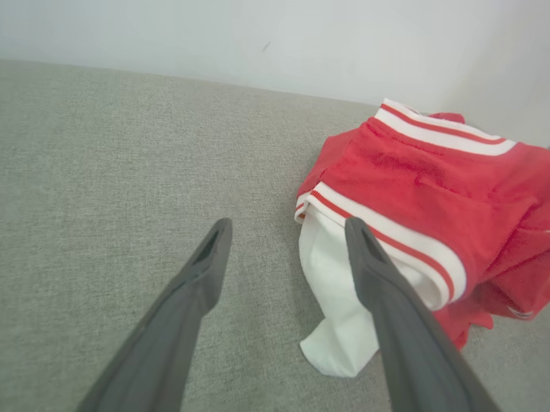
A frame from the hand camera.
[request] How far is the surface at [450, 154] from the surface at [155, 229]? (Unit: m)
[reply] 0.182
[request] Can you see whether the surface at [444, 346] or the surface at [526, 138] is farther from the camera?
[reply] surface at [526, 138]
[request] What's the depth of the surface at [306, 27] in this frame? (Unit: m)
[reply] 0.457
